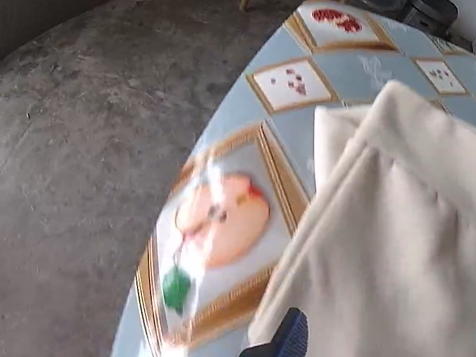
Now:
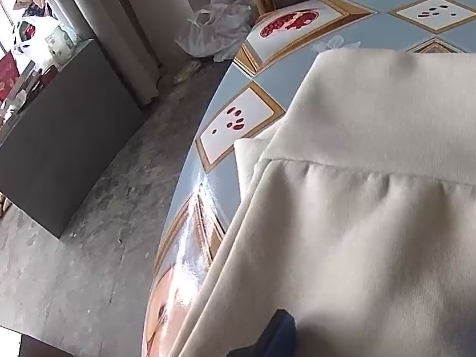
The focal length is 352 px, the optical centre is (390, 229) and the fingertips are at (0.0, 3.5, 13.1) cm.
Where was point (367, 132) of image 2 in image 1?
[423, 157]
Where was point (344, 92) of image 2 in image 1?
[412, 122]
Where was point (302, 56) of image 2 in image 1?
[351, 60]
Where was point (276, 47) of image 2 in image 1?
[328, 38]
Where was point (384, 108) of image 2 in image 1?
[434, 148]
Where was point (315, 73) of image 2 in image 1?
[390, 95]
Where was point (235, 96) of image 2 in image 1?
[293, 61]
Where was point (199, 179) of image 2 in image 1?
[262, 116]
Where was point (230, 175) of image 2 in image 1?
[298, 128]
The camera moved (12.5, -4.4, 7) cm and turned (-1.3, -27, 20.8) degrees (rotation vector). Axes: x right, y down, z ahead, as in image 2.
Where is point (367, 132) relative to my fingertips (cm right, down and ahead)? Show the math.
Same point in image 1: (423, 157)
Lens distortion: small
Without the rotation = (423, 157) rotated by (1.3, 27, -20.8) degrees = (572, 95)
Disparity in x = 572 − 367 = 205 px
Pixels from centre = 572 − 390 = 182 px
Depth = (focal length × move right − pixels from centre × move ahead) ÷ disparity = (352 × 12.5 − 182 × 7) ÷ 205 = (4400 − 1274) ÷ 205 = 3126 ÷ 205 = 15.2 cm
Right of the camera = (x − centre x) × depth ÷ focal length = (367 − 390) × 15.2 ÷ 352 = -1.0 cm
Down from the camera = (y − centre y) × depth ÷ focal length = (132 − 229) × 15.2 ÷ 352 = -4.2 cm
From the fingertips = (right, down, depth) − fingertips = (-1.0, -4.2, 15.2) − (0.0, 3.5, 13.1) = (-1.0, -7.7, 2.1) cm
Is that point where the fingertips would close? no
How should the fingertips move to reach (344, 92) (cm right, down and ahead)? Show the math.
Same point in image 1: (412, 122)
Lens distortion: small
Without the rotation = (412, 122) rotated by (1.3, 27, -20.8) degrees = (544, 66)
Disparity in x = 544 − 344 = 200 px
Pixels from centre = 544 − 390 = 154 px
Depth = (focal length × move right − pixels from centre × move ahead) ÷ disparity = (352 × 12.5 − 154 × 7) ÷ 200 = (4400 − 1078) ÷ 200 = 3322 ÷ 200 = 16.6 cm
Right of the camera ≈ -2.3 cm
Down from the camera ≈ -6.9 cm
From the fingertips = (right, down, depth) − fingertips = (-2.3, -6.9, 16.6) − (0.0, 3.5, 13.1) = (-2.3, -10.4, 3.5) cm
Is that point where the fingertips would close? no
